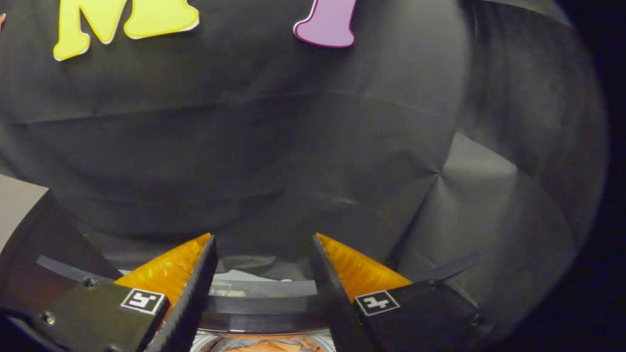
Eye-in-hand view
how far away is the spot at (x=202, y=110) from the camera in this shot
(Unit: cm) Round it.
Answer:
41cm
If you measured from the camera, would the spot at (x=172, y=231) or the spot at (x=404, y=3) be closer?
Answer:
the spot at (x=404, y=3)
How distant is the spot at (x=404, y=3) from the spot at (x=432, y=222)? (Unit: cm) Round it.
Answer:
62cm
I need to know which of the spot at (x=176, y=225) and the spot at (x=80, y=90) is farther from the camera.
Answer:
the spot at (x=176, y=225)
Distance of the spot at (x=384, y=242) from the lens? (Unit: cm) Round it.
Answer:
72cm
